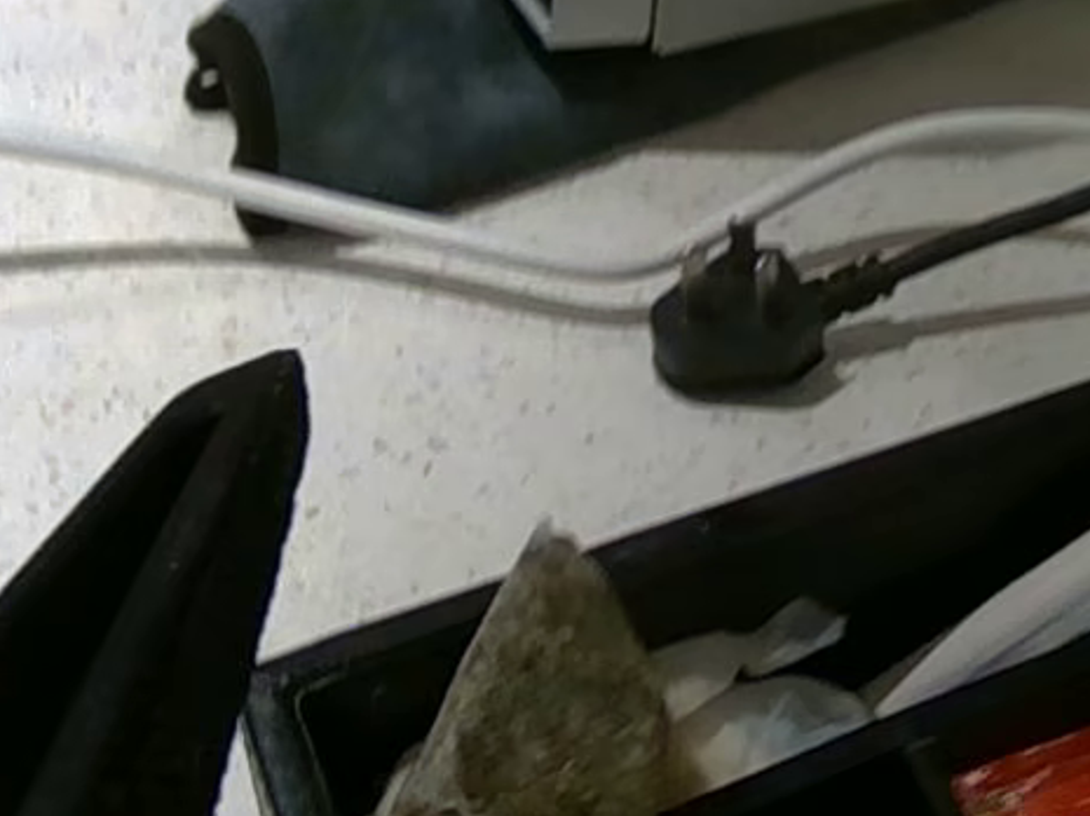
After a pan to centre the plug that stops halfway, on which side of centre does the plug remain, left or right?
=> right
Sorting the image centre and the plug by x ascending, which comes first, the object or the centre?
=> the centre
